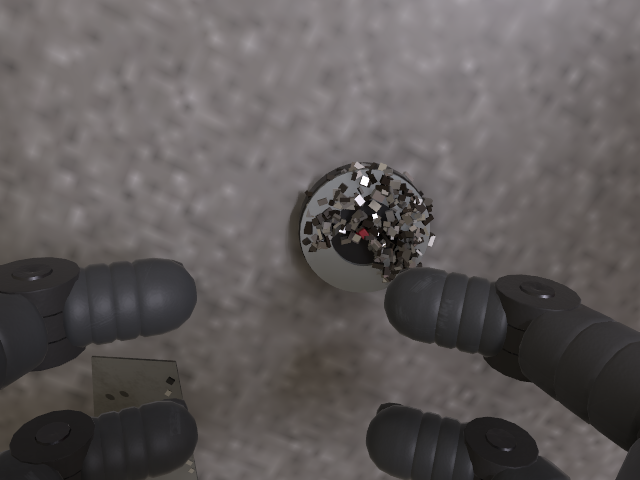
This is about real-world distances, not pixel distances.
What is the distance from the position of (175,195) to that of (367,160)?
0.183 ft

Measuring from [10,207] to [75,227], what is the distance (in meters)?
0.02

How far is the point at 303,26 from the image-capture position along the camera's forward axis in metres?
0.13

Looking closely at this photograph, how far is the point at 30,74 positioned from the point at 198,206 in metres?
0.05

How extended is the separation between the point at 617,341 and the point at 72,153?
0.447ft

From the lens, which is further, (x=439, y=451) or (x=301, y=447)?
(x=301, y=447)

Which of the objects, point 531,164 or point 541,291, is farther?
point 531,164

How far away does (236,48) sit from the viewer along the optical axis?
0.444 feet

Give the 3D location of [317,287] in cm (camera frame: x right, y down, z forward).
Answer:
(-0.1, 1.5, 16.0)

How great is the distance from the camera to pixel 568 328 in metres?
0.09

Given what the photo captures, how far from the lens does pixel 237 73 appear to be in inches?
5.41

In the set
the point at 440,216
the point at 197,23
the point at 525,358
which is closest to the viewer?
the point at 525,358

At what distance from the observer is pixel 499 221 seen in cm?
15.6

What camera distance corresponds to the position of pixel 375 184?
0.14m

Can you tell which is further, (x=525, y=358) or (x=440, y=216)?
(x=440, y=216)

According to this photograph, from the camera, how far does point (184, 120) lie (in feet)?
0.46

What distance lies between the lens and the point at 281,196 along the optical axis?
150mm

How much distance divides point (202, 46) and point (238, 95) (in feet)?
0.05

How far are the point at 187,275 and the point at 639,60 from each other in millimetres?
133

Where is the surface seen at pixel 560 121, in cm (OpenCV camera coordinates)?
(6.8, -3.3, 14.6)

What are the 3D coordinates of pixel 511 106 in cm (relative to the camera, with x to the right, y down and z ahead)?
(5.3, -3.7, 14.4)

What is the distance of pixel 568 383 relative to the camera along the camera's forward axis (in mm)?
87

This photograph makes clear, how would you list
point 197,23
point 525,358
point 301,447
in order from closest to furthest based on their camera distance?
point 525,358 → point 197,23 → point 301,447
